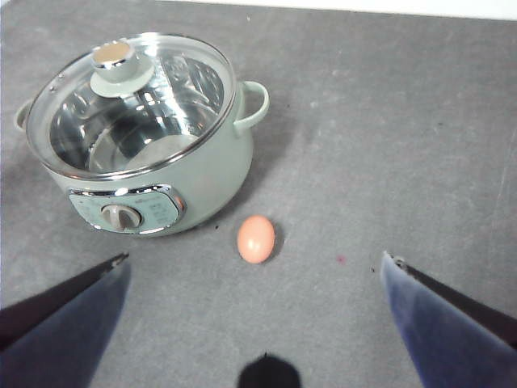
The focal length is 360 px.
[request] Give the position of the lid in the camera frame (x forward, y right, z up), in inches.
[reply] [19.5, -6.9, 4.7]
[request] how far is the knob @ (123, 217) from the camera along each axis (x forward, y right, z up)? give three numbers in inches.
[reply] [15.0, -5.8, -1.0]
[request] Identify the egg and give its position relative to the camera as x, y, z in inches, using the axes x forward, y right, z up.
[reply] [16.1, -0.4, -2.0]
